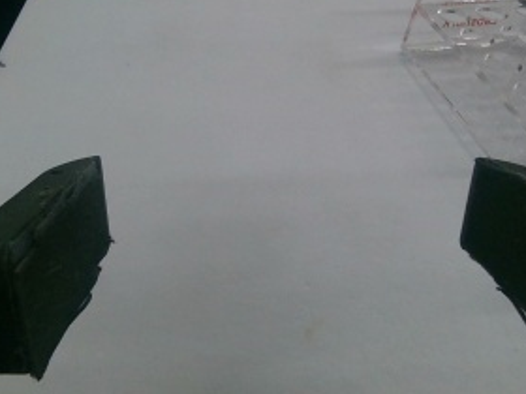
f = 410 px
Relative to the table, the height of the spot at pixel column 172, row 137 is 0 cm.
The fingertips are 6 cm off the table.
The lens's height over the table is 14 cm.
